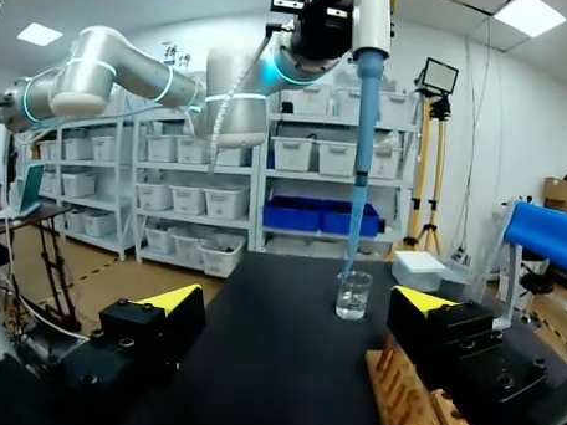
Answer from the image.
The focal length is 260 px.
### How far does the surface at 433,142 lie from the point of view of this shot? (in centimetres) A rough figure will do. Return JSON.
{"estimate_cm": 215}

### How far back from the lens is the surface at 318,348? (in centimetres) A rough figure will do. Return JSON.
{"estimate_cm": 39}

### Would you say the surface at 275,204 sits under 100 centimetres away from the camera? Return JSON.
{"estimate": false}

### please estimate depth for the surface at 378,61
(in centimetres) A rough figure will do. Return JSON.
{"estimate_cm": 14}

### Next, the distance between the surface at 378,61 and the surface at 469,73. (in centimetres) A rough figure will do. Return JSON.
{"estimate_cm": 294}

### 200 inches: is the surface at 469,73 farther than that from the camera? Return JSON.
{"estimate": false}

